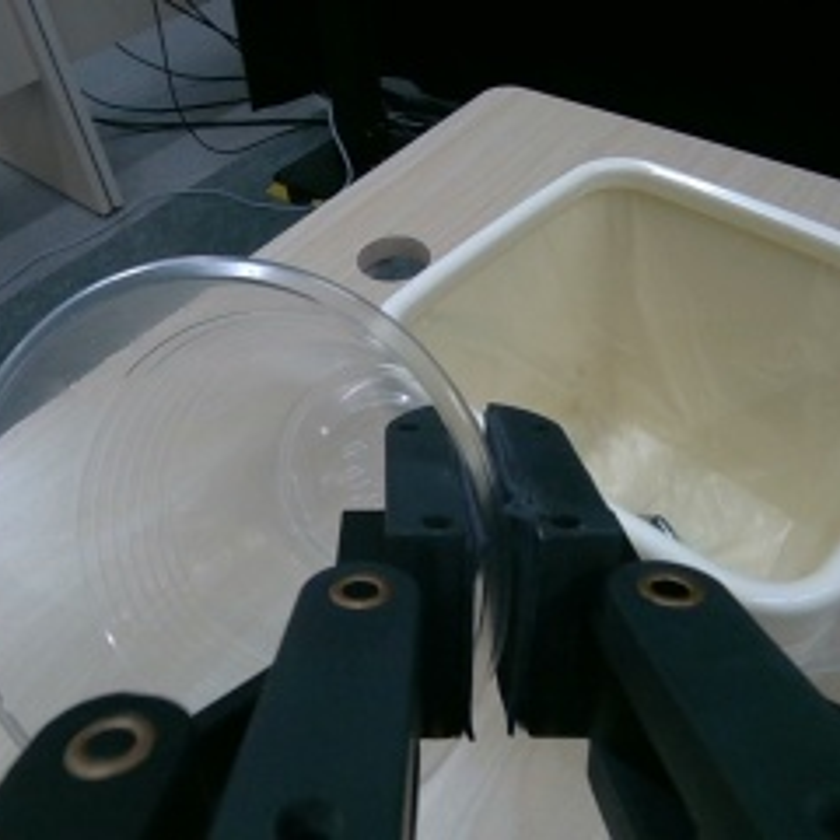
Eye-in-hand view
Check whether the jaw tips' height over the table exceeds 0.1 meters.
yes

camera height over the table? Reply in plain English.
The lens's height over the table is 0.318 meters.

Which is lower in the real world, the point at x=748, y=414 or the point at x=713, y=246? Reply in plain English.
The one that's lower is the point at x=748, y=414.

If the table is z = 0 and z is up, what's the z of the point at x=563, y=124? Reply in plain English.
Measured up from the table, the point at x=563, y=124 is at 0.000 meters.

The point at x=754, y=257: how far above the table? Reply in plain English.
The point at x=754, y=257 is 0.129 meters above the table.

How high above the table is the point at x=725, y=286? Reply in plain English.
Relative to the table, the height of the point at x=725, y=286 is 0.112 meters.

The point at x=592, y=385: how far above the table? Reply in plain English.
Relative to the table, the height of the point at x=592, y=385 is 0.034 meters.

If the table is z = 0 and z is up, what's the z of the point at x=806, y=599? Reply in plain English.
Relative to the table, the height of the point at x=806, y=599 is 0.148 meters.

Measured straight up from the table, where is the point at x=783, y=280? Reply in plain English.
Relative to the table, the height of the point at x=783, y=280 is 0.125 meters.

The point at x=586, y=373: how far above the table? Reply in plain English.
Measured up from the table, the point at x=586, y=373 is at 0.041 meters.

